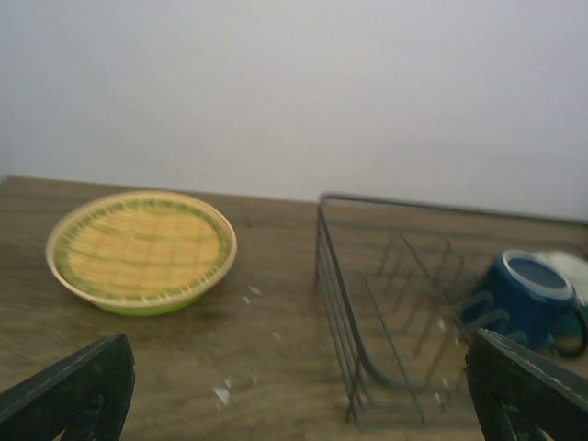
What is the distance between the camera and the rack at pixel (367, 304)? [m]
0.450 meters
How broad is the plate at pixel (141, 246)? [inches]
7.6 inches
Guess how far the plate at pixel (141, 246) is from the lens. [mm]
423 millimeters
